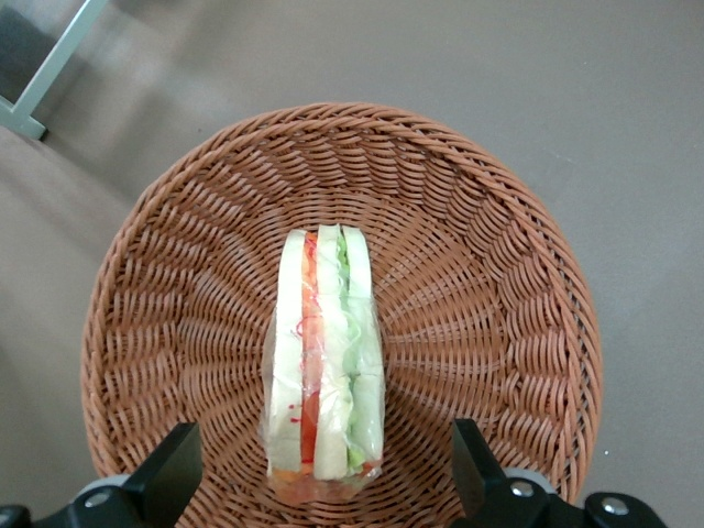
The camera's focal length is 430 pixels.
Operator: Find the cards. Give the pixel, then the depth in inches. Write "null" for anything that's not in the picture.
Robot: null
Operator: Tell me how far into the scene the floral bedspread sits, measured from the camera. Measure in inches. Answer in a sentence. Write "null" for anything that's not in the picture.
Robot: null
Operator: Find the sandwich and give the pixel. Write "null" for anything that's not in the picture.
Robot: [325, 363]
